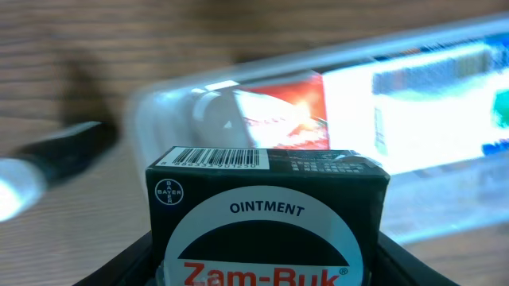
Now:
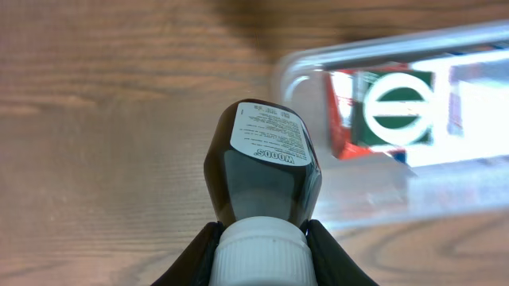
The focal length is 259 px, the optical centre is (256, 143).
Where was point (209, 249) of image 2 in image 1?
on the gripper
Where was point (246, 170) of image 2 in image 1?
moved
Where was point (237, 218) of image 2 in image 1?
moved
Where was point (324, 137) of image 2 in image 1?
hidden
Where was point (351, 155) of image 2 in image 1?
hidden
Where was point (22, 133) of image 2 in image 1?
out of view
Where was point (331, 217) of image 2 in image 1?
hidden
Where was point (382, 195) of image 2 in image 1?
hidden
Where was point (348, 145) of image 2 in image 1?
hidden
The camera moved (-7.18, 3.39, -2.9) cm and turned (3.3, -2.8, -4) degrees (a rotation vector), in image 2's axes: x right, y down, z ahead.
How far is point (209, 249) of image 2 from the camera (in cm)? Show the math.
Match in image 1: it moves with the camera, so can't triangulate
Depth ≈ 7.5 cm
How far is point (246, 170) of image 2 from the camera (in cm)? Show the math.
Match in image 1: it moved, so can't triangulate
Depth ≈ 9.8 cm
